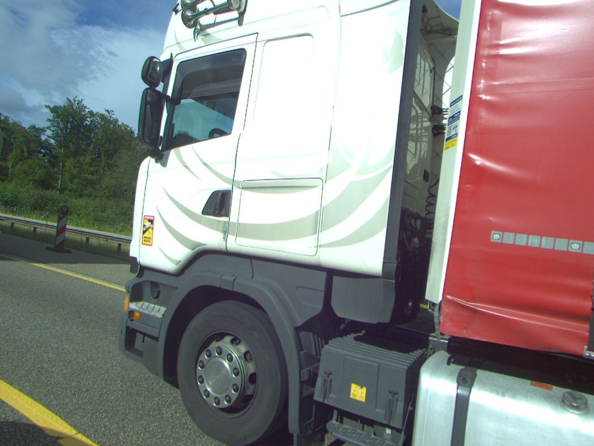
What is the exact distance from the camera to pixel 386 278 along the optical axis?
89.6 inches

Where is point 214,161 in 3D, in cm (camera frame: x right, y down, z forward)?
(-61, -44, 303)

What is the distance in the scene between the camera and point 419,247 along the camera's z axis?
7.10 ft

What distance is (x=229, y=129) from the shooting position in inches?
115

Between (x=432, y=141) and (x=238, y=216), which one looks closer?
(x=432, y=141)

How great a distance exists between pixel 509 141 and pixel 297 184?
1233 millimetres

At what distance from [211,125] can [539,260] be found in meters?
2.33

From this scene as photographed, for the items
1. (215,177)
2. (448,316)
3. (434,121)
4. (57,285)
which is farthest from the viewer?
(57,285)

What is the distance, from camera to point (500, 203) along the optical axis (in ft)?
7.63

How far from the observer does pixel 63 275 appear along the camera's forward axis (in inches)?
354

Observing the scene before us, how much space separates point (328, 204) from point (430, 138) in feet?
2.31

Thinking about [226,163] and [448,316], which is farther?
[448,316]

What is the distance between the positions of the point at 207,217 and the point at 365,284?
1.31 meters

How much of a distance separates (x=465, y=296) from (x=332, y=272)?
2.59 feet

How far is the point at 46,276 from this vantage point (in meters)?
8.59

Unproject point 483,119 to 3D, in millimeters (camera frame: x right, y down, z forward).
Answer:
(986, -523, 2152)

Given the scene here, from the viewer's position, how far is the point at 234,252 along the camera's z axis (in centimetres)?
287

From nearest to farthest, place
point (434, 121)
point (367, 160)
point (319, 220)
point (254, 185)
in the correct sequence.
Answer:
point (434, 121) < point (367, 160) < point (319, 220) < point (254, 185)

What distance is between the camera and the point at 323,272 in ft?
8.30

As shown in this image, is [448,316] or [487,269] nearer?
[487,269]

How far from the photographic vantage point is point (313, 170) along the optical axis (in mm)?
2605

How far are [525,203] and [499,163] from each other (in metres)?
0.47

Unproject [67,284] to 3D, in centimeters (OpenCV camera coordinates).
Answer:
(-446, 116, 789)
